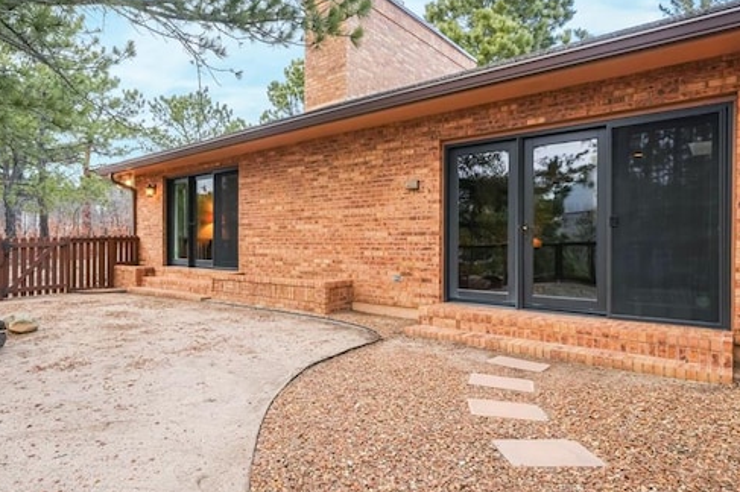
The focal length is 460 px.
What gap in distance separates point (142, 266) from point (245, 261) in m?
3.29

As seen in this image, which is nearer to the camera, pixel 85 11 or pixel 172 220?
pixel 85 11

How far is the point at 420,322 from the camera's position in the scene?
18.7ft

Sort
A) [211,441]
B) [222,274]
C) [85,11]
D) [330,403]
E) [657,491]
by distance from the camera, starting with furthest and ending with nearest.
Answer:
[222,274] > [85,11] > [330,403] > [211,441] > [657,491]

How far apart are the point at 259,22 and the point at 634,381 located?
4298 mm

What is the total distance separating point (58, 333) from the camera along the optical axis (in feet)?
17.4

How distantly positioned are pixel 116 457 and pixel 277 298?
4.82m

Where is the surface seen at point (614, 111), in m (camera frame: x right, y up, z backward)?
(2.44, 1.35, -4.83)

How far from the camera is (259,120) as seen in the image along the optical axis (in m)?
21.5

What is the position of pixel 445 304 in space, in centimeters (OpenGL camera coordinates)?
(92, -72, -578)

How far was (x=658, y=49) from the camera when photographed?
158 inches

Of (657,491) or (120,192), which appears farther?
(120,192)

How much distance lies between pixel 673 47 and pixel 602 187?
1.44 meters

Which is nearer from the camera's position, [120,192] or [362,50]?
[362,50]

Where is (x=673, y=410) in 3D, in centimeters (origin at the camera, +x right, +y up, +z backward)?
(192, -105, -311)

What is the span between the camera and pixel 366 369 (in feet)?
13.0

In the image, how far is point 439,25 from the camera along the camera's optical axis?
1805 cm

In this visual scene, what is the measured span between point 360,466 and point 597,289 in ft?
12.3

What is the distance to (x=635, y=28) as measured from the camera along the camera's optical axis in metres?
4.23

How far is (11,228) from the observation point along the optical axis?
1502 cm

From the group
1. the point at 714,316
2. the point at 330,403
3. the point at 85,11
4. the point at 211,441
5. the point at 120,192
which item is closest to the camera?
the point at 211,441

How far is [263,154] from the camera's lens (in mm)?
8160

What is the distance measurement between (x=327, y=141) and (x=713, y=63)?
4686 millimetres
